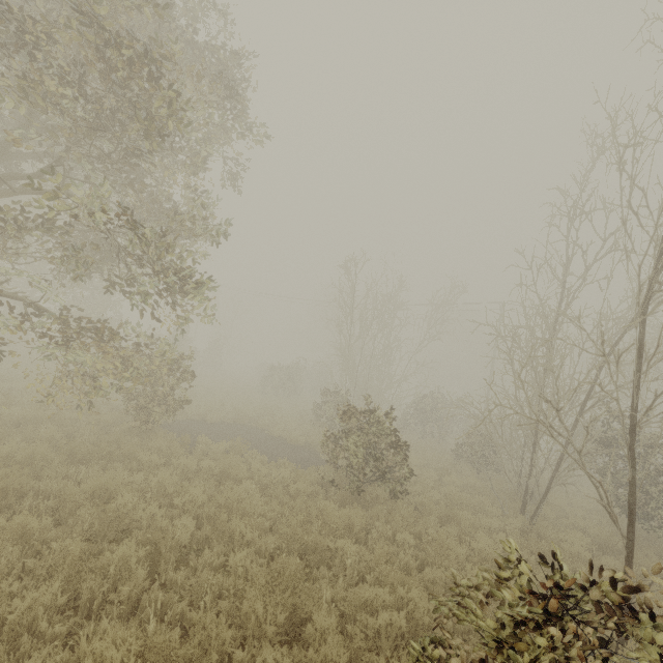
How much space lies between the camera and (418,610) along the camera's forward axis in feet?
15.1

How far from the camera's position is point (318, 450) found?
14117 mm

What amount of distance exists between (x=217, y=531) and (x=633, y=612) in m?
5.46

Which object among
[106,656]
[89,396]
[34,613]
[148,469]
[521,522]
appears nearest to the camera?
[106,656]

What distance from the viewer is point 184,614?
4.20m

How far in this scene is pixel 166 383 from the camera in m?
10.0

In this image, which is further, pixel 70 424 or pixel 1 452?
pixel 70 424

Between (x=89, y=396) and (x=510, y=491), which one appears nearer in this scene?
(x=89, y=396)

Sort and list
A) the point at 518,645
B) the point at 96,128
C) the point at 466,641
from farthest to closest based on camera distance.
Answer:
the point at 96,128 > the point at 466,641 > the point at 518,645

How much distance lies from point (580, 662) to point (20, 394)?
15.0 meters

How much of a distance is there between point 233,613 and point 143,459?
15.3ft

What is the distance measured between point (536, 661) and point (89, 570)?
4.85 m

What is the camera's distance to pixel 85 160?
753 cm

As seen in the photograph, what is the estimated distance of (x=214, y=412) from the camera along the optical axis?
15461 mm

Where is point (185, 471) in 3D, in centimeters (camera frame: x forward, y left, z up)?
(812, 357, -344)

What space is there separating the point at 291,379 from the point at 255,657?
77.5ft

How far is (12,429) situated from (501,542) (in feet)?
35.2

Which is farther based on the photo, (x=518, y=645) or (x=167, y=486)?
(x=167, y=486)

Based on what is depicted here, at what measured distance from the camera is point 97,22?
511 centimetres

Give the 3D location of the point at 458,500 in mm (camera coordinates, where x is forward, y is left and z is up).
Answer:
(9789, -3747, -5002)

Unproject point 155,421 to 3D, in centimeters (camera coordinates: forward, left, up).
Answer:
(1021, 541, -276)

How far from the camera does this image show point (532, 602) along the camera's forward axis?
2.49m

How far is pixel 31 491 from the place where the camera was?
5.64 m
